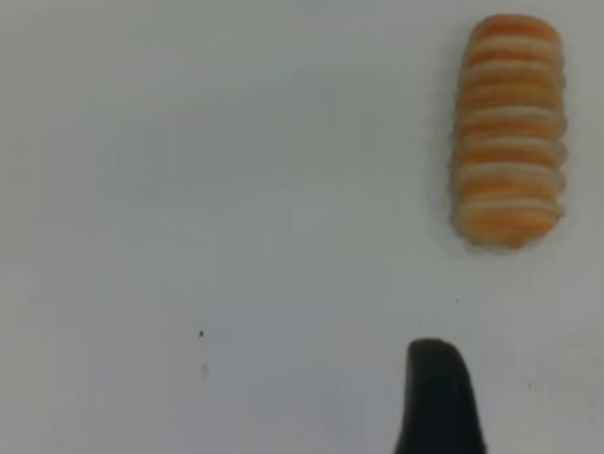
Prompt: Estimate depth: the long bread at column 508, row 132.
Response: 485 millimeters

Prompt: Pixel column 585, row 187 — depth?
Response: 508 millimeters

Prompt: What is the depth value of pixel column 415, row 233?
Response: 512 millimeters

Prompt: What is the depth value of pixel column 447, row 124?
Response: 533 millimeters

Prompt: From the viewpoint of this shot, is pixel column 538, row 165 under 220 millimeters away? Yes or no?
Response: no

